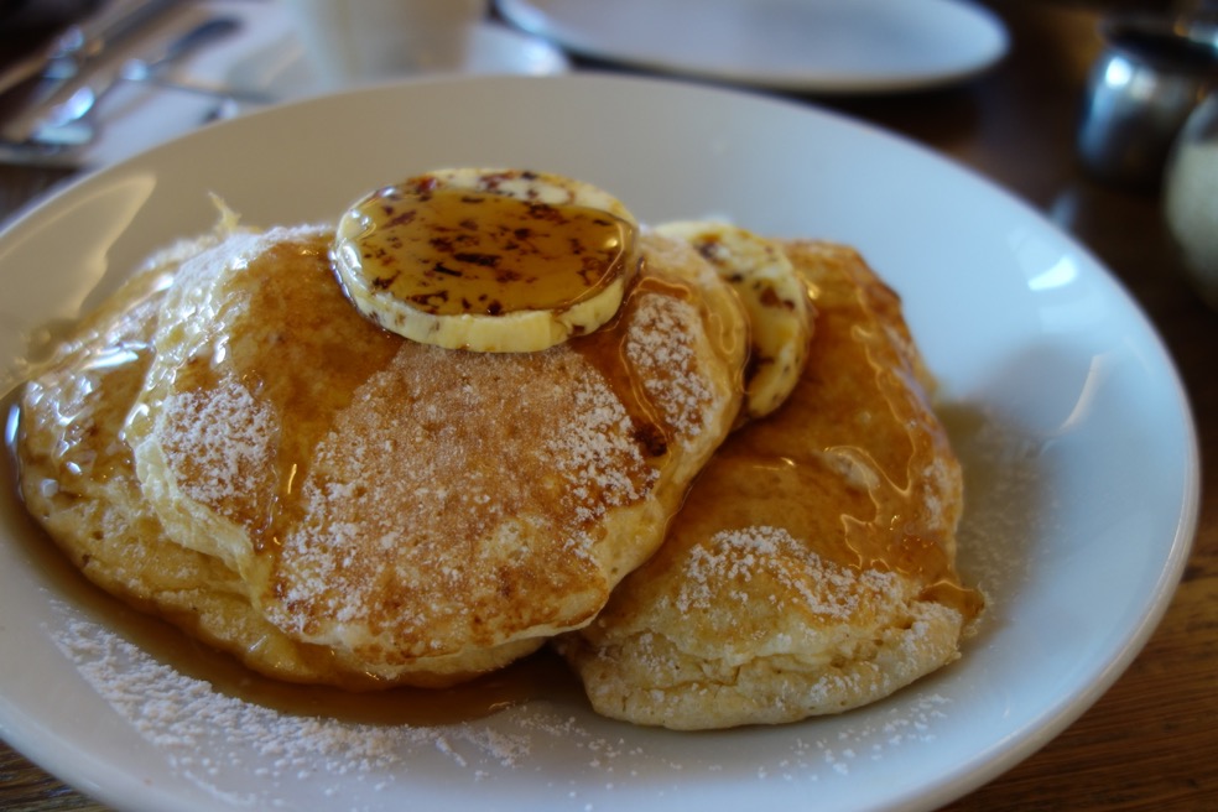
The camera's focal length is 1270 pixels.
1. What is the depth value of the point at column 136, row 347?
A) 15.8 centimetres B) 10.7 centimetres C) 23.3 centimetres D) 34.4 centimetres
C
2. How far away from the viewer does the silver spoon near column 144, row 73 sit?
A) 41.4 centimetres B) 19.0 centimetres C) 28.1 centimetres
A
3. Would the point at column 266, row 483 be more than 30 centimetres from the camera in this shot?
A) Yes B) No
B
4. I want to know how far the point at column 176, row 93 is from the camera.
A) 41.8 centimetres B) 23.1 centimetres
A
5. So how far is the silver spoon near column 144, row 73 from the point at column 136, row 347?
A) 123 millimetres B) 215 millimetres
B
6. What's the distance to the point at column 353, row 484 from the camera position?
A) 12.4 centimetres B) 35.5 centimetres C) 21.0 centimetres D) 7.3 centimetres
C
